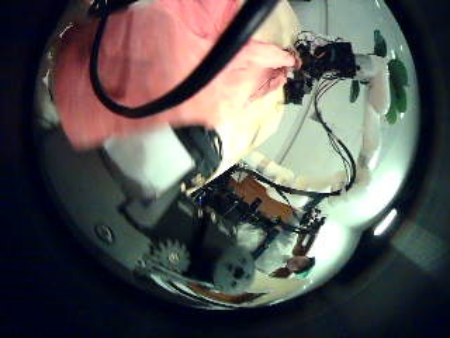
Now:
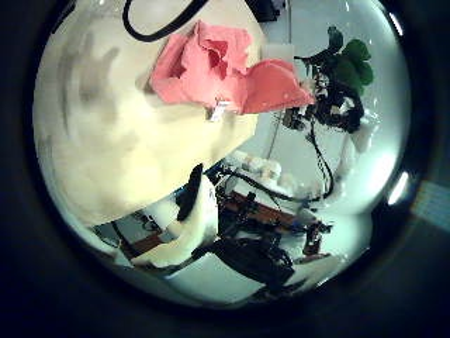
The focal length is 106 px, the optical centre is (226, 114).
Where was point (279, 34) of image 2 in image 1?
[313, 16]
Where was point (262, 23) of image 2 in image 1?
[293, 2]
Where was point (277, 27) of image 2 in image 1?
[312, 9]
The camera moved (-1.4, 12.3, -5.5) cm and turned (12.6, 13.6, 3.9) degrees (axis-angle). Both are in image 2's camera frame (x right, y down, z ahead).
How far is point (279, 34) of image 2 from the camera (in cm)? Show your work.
Same point in image 1: (313, 16)
Lens distortion: too large to triangulate
Depth ≈ 106.3 cm
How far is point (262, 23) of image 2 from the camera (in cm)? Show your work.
Same point in image 1: (293, 2)
Lens distortion: too large to triangulate
Depth ≈ 114.4 cm
